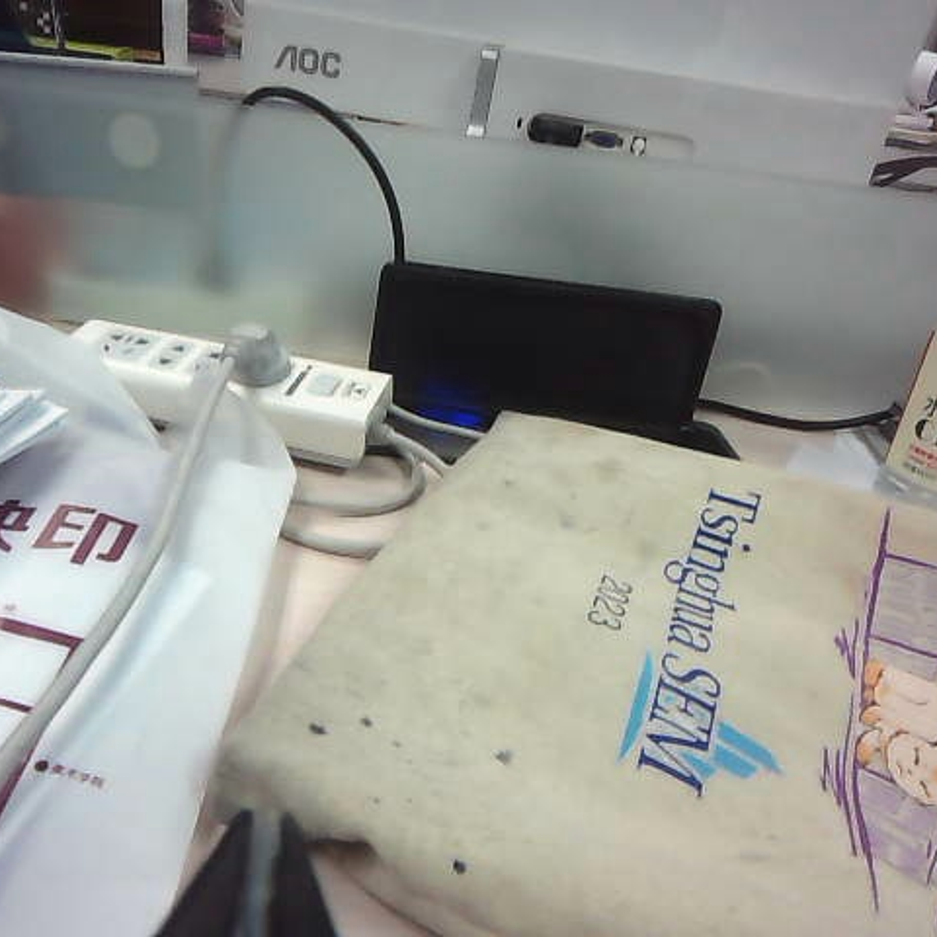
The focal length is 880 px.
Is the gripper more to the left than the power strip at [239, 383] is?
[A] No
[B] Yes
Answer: [A]
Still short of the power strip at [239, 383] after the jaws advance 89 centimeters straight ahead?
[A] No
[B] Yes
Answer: [A]
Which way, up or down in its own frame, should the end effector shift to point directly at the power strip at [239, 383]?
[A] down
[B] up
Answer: [A]
